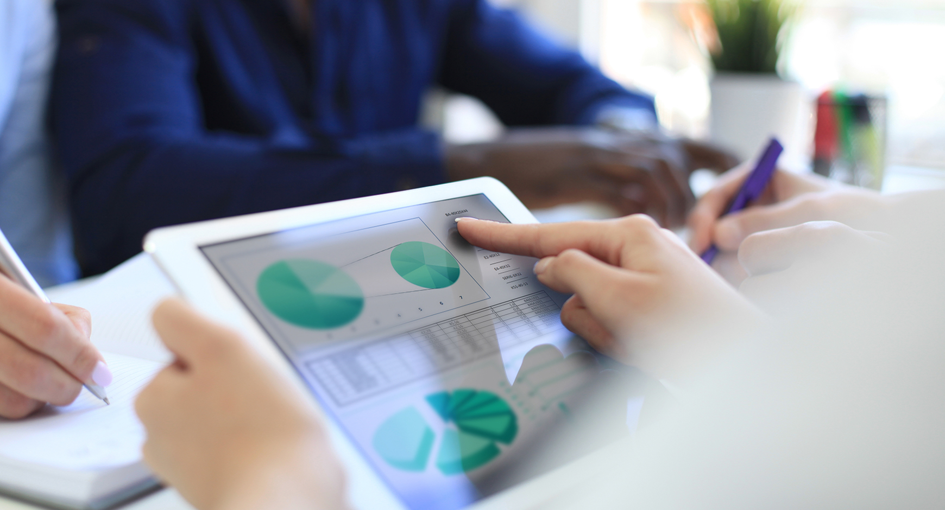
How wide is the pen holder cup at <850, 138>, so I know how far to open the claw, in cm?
7.5 cm
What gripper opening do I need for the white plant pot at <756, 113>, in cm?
11.1 cm
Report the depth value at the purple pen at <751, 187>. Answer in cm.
56.2 cm
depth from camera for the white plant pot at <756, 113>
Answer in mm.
842 mm
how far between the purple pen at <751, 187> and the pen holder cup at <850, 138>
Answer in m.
0.262 m
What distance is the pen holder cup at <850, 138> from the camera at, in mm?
747 mm
